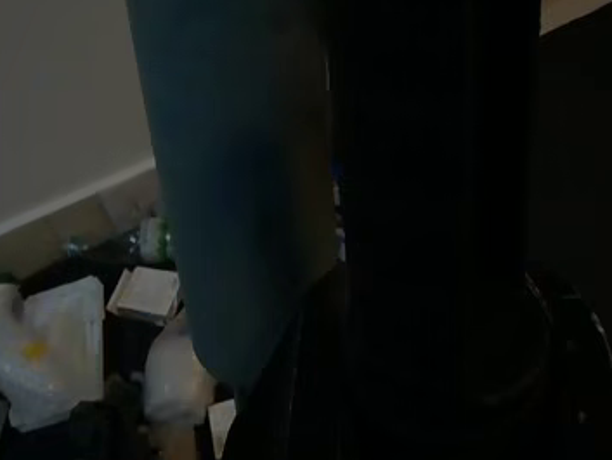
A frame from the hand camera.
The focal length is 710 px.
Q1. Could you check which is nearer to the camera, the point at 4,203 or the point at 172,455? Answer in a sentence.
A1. Looking at the point at 4,203 and the point at 172,455, the camera sits closer to the point at 172,455.

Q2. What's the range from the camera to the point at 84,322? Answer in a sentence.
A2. The point at 84,322 has a depth from the camera of 833 millimeters.

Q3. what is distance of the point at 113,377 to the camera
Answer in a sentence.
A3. The point at 113,377 appears at a camera distance of 797 millimeters.

